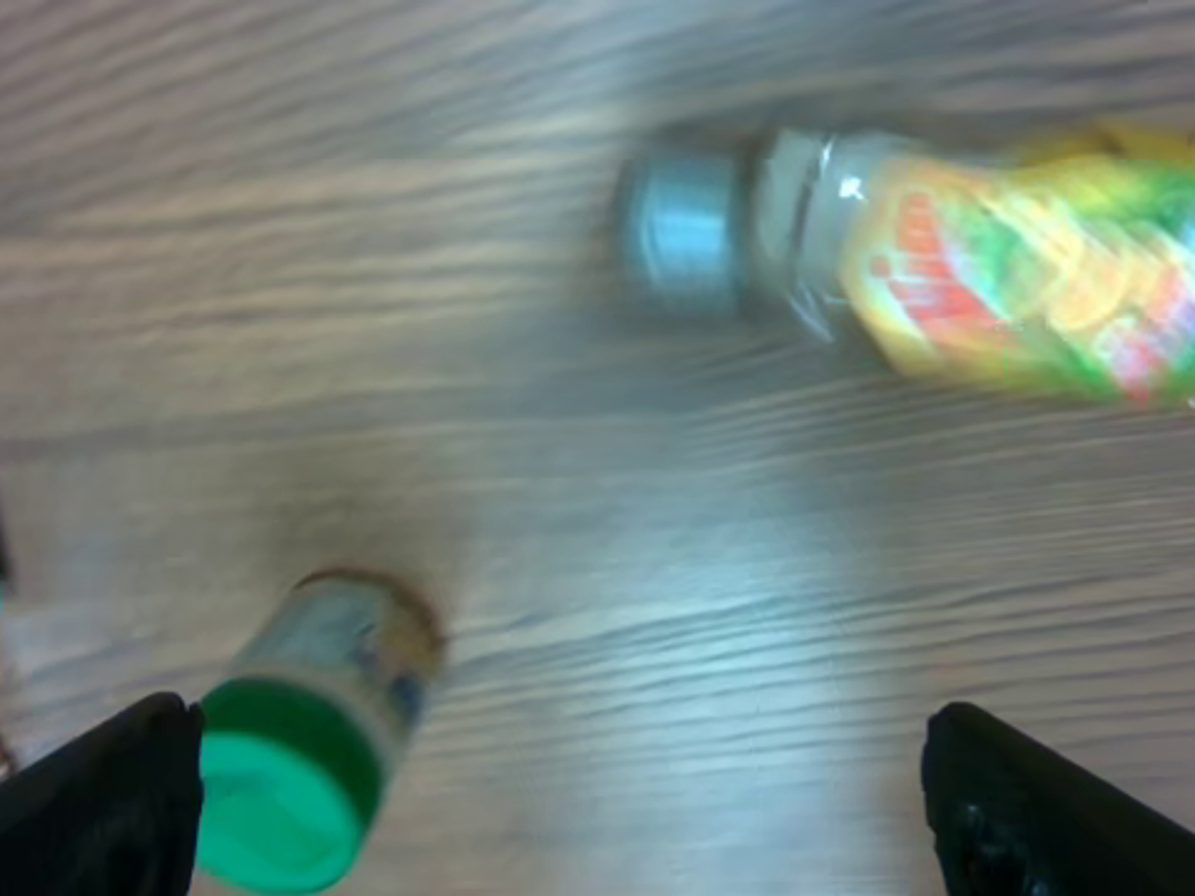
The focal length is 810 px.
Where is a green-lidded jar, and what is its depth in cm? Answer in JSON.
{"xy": [317, 708], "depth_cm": 23.5}
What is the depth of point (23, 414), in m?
0.288
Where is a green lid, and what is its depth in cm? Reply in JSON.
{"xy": [295, 780], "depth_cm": 22.3}
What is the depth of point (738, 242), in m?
0.229
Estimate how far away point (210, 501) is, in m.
0.292
